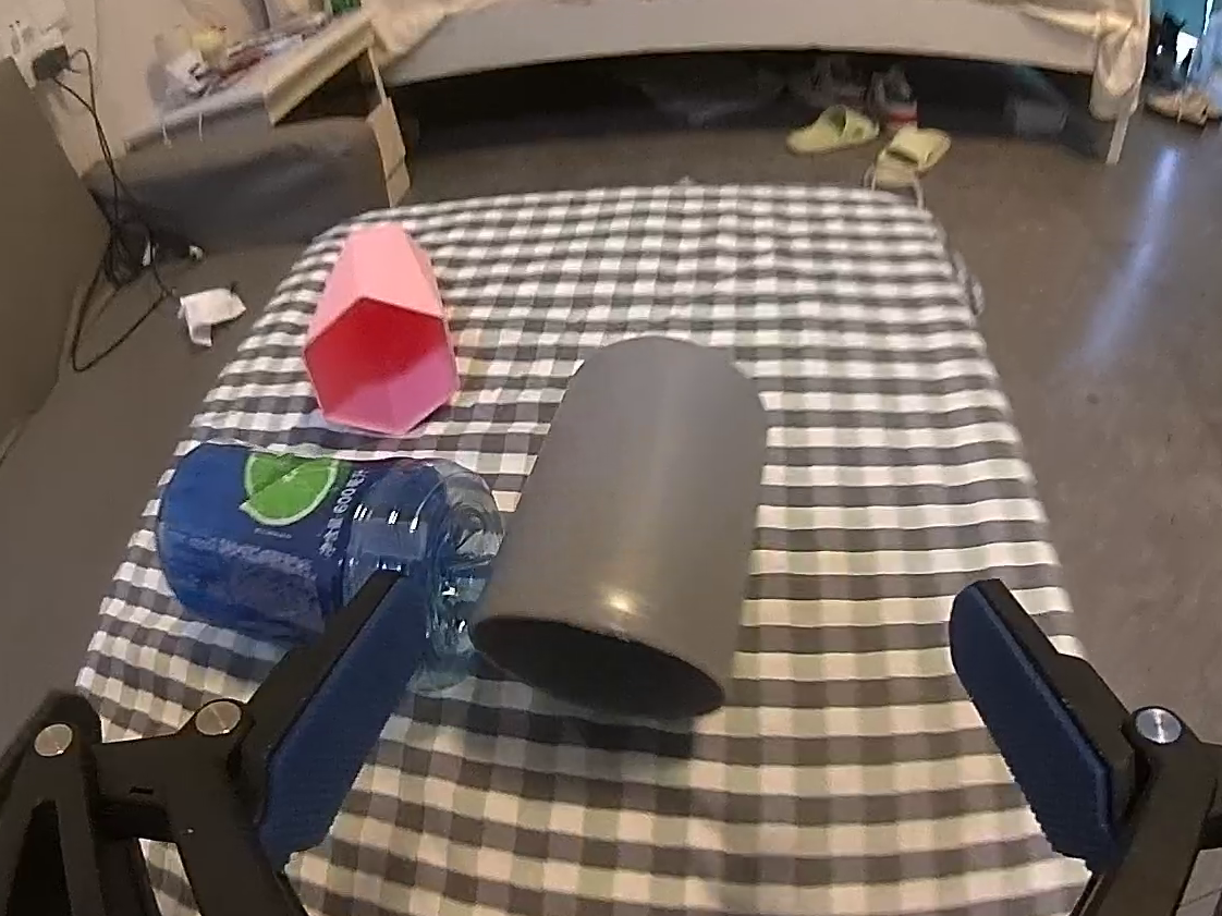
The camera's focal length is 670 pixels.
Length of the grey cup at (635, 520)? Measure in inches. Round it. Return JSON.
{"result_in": 5}
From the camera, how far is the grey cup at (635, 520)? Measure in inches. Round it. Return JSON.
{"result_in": 6}
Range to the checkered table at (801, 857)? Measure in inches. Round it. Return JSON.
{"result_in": 6}
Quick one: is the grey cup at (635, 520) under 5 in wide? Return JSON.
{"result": true}
